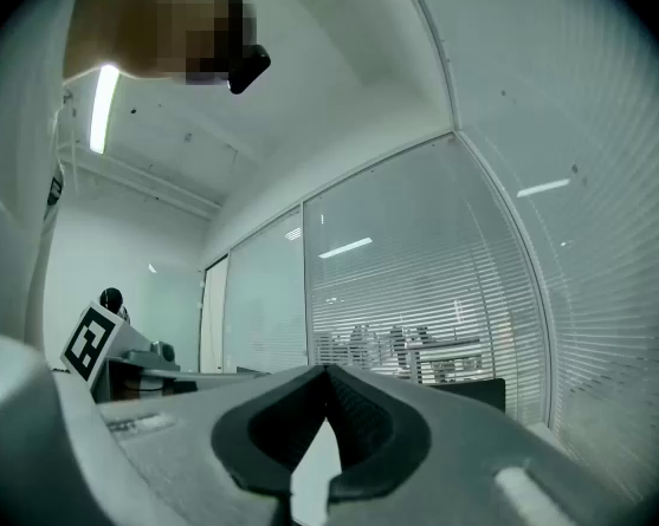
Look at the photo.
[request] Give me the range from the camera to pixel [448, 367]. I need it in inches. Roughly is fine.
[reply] 24
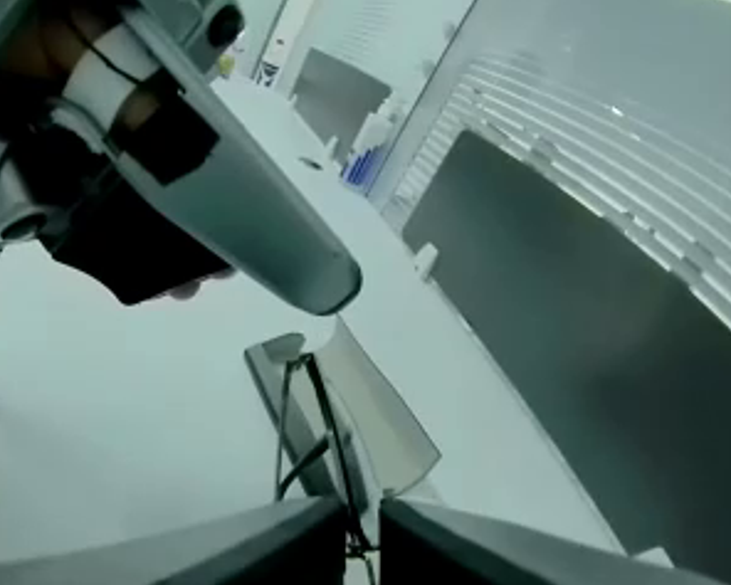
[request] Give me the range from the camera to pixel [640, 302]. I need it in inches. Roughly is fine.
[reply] 13
